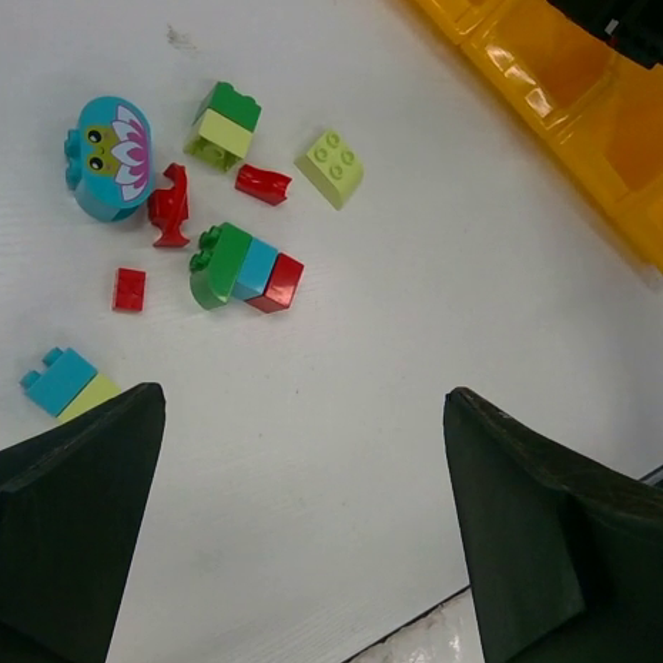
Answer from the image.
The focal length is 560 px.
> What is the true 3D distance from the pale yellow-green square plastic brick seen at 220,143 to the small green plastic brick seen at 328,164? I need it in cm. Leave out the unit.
8.6
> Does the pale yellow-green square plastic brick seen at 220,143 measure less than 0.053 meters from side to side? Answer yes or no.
yes
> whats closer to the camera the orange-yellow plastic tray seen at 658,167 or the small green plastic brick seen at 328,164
small green plastic brick
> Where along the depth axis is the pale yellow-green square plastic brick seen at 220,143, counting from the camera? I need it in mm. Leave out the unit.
336
